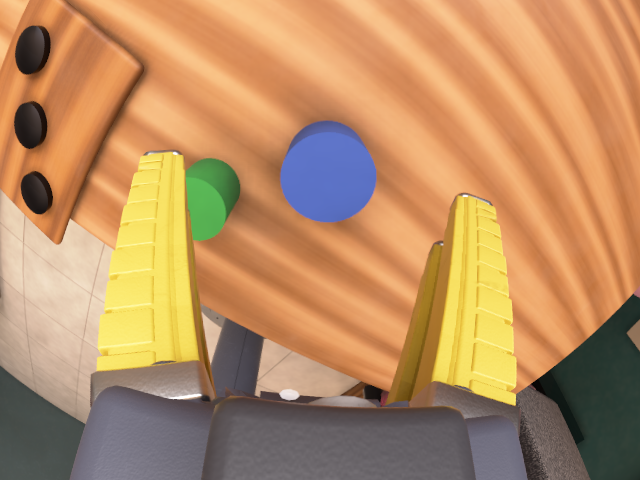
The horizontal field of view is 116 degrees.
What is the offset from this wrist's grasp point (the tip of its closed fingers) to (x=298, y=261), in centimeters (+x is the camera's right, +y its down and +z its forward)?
(-1.8, 3.5, 13.3)

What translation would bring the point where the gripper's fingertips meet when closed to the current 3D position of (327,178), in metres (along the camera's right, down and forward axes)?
(0.006, -0.023, 0.047)

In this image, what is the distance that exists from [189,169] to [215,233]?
0.165ft

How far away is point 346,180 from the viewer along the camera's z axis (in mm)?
194

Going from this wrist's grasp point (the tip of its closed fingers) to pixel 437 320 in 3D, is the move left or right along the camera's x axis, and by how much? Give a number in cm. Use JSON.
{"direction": "right", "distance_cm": 3.4}

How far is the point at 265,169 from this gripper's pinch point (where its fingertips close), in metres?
0.106

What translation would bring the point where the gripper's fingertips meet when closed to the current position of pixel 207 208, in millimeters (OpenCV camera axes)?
(-75, -6, 57)

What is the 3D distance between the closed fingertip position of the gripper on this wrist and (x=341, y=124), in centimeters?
9.5

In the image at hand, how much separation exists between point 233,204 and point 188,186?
0.040m

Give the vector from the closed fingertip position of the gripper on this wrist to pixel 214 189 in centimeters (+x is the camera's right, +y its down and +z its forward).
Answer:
(-6.8, -1.7, 5.0)

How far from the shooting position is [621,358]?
98.9cm

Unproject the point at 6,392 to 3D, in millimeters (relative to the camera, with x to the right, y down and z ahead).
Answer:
(-3209, 1561, 1803)

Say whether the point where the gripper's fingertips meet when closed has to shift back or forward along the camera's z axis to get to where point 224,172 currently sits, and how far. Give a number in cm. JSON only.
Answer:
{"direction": "forward", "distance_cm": 7.4}

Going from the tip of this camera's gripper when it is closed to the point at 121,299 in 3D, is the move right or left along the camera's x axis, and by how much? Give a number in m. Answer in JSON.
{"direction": "left", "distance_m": 0.046}

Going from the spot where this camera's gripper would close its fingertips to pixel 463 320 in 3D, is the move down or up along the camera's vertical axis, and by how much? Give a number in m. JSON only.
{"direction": "down", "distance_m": 0.037}

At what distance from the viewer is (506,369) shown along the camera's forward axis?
0.214 feet

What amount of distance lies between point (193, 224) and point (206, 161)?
1.97 inches

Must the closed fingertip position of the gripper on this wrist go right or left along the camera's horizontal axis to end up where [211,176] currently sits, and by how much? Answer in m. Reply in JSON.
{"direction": "left", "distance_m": 0.073}

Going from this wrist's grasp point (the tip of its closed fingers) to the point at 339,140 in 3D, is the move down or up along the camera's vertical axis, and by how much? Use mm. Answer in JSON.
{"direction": "up", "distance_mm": 44}

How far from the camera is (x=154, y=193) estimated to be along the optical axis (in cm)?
9.7
